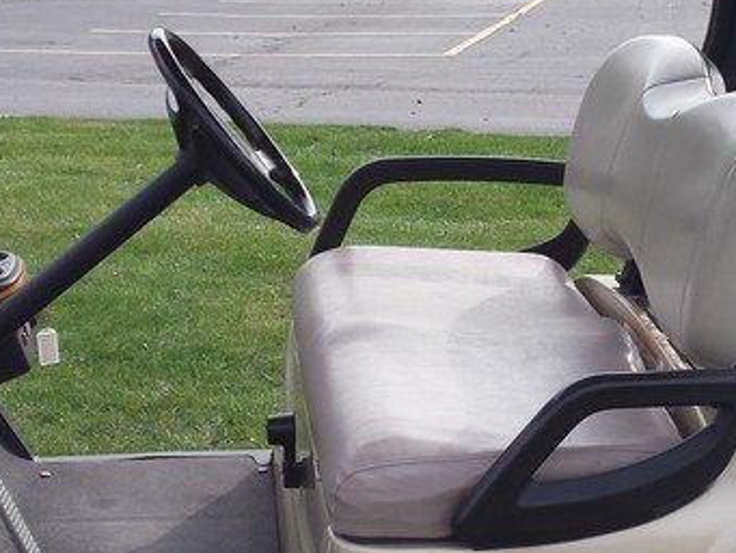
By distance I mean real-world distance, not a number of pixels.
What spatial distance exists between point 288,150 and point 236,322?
2859 mm

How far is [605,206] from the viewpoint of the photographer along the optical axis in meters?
3.35

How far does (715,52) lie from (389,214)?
3.39 meters

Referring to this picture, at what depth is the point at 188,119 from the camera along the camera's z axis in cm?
285

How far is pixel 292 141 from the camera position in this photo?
339 inches

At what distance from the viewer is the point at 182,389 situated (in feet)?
16.3

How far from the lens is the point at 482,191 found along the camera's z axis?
7.42 m

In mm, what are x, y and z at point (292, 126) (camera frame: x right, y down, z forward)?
(-407, -806, 9142)

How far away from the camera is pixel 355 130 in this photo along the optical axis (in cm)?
893

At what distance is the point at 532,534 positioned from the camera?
8.20ft

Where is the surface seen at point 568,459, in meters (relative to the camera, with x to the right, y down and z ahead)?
(0.31, 0.28, 2.58)

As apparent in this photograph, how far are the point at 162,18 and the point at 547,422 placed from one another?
47.0ft

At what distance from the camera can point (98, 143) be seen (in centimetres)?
877

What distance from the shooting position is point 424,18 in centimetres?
1547

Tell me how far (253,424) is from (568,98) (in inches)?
247

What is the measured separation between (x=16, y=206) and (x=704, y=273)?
4957 millimetres

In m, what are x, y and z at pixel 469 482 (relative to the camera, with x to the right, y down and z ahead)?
(0.15, 0.31, 2.52)
